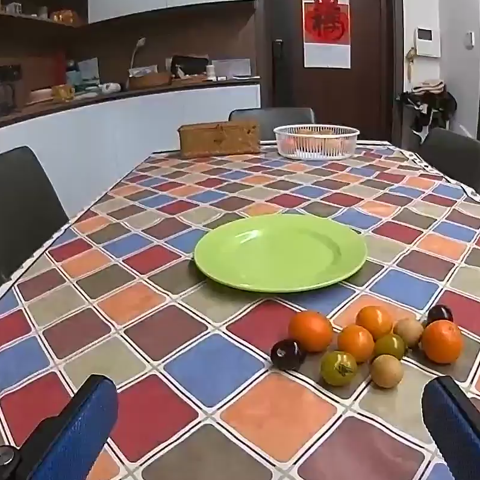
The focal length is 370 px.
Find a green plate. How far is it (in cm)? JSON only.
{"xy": [265, 253], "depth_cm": 49.3}
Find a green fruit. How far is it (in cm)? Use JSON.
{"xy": [339, 365], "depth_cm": 28.1}
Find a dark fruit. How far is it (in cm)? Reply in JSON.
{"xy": [285, 354], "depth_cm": 30.1}
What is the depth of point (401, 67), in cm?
213.4
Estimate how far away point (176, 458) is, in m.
0.232
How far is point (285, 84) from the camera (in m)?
2.349
